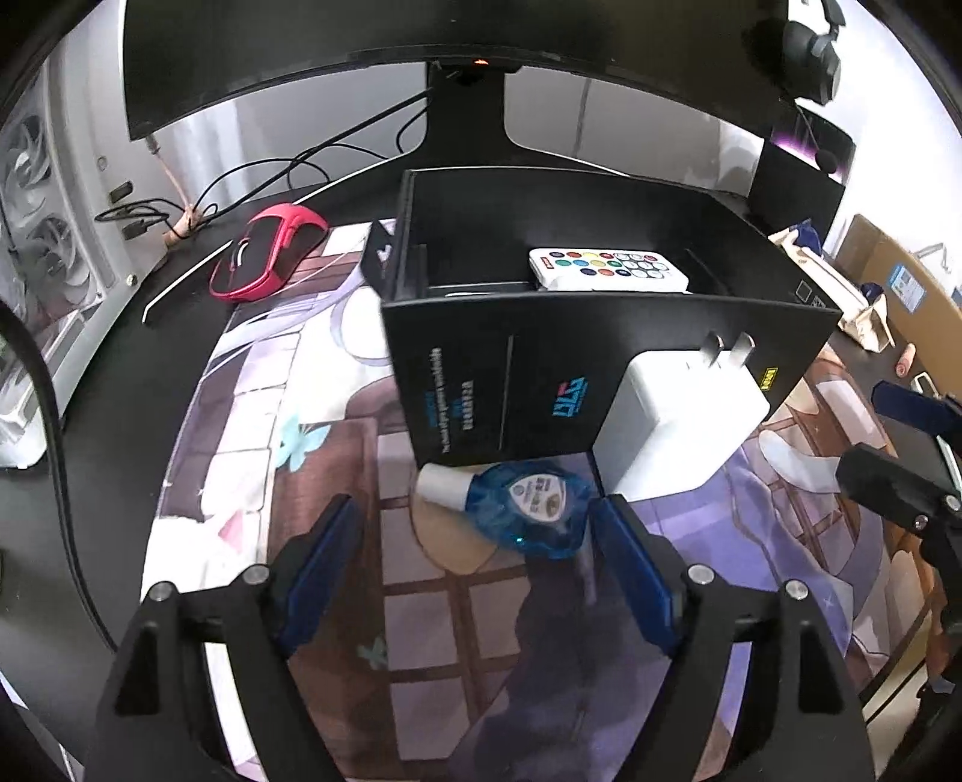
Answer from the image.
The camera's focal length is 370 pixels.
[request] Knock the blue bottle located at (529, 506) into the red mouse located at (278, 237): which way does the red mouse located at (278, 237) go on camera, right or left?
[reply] left
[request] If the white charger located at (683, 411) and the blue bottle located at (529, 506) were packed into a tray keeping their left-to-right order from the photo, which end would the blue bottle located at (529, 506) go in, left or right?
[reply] left
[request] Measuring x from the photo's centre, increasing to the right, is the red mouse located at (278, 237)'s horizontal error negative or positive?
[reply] negative
